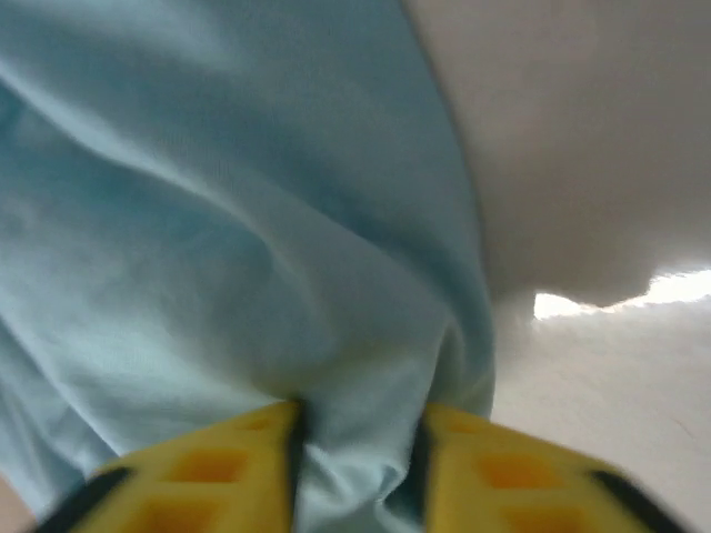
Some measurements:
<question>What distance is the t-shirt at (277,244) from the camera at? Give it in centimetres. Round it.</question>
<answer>Looks like 9 centimetres.</answer>
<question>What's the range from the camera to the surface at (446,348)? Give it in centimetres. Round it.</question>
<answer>The depth is 10 centimetres.</answer>
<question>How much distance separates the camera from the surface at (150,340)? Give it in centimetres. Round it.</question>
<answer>It's roughly 11 centimetres from the lens.</answer>
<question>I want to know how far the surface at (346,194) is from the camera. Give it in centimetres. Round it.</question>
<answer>Depth: 9 centimetres.</answer>
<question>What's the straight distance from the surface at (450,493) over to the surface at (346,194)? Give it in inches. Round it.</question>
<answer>About 2 inches apart.</answer>
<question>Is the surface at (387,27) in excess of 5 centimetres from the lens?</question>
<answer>Yes.</answer>
